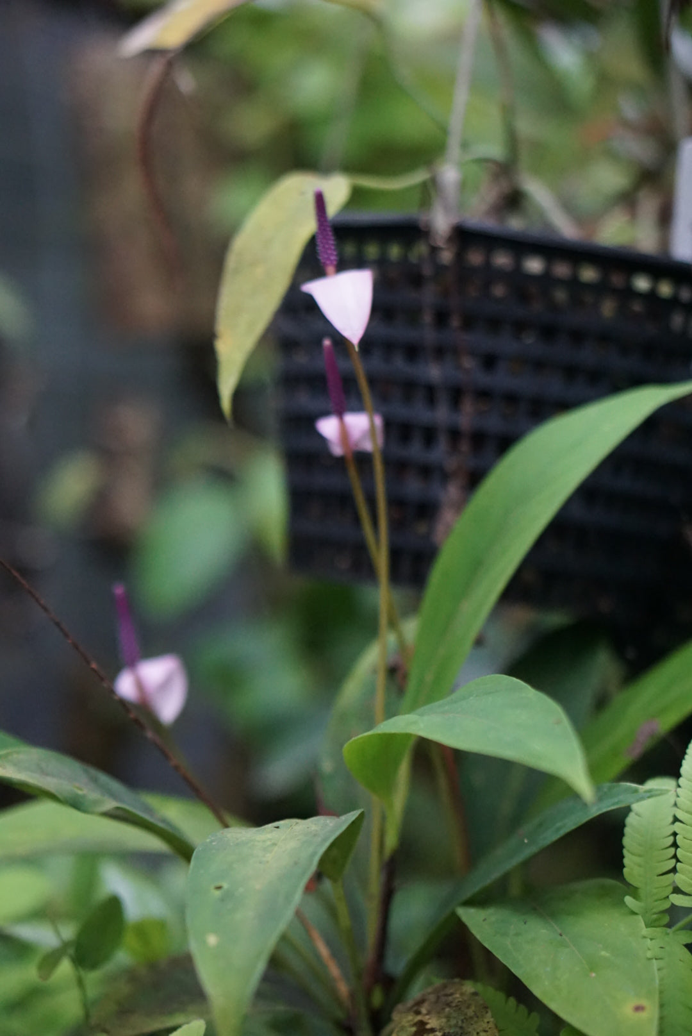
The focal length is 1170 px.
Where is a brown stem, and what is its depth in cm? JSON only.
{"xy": [147, 163], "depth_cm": 55.1}
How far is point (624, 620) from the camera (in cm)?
54.5
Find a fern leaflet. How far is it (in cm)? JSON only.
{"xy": [651, 855], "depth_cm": 35.9}
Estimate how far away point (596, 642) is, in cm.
56.1
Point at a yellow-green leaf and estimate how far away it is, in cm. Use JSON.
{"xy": [266, 268], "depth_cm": 47.2}
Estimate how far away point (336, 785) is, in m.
0.50
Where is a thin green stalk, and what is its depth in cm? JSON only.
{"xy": [384, 629], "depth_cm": 44.0}
